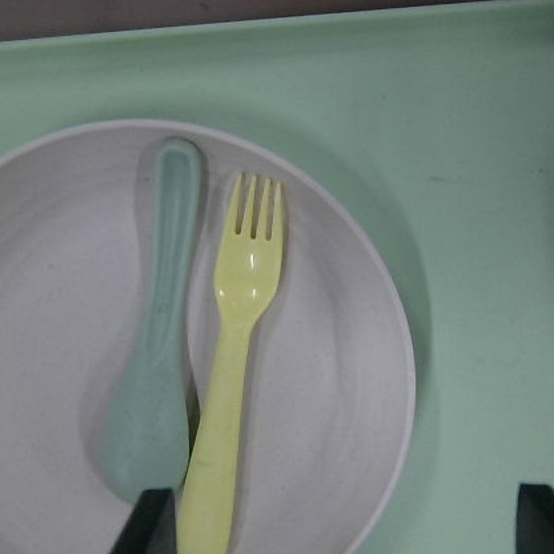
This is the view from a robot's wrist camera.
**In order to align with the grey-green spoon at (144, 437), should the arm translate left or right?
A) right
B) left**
B

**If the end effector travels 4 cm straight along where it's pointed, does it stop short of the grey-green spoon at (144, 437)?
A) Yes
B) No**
A

